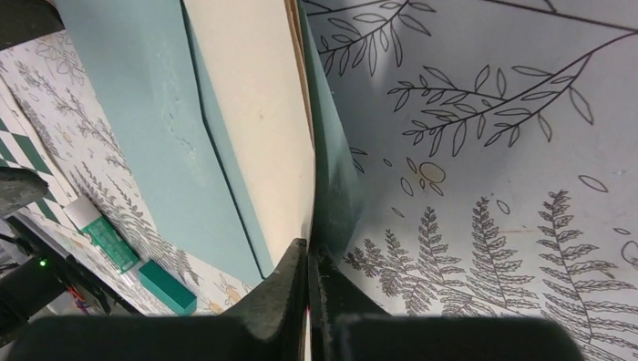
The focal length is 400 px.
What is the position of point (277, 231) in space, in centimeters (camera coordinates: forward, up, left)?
(16.7, -2.2, 1.8)

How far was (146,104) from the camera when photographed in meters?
0.19

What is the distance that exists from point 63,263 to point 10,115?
0.26 m

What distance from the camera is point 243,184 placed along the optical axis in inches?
6.87

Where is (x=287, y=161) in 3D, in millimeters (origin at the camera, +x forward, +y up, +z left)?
(137, 6, 11)

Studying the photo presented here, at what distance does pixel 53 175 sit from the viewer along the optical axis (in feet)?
1.06

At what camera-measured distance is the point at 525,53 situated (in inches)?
3.55

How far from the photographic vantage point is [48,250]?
0.50 meters

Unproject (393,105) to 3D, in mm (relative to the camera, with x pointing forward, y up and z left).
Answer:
(116, 22, -21)

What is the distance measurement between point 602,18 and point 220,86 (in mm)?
112

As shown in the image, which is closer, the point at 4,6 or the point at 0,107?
the point at 4,6

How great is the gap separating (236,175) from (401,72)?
92 mm

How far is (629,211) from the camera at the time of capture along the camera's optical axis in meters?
0.10

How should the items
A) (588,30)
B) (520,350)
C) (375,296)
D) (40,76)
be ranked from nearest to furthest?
(520,350) < (588,30) < (375,296) < (40,76)

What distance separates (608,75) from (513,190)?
3.6 cm

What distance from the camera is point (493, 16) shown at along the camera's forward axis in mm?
90

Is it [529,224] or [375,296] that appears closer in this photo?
[529,224]

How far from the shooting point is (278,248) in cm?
17.6

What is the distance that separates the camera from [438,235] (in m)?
0.13

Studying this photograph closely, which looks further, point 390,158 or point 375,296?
point 375,296

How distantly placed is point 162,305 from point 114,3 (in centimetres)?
28.5

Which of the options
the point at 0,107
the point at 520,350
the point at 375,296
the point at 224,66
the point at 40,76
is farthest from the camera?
the point at 0,107

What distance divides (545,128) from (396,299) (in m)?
0.09
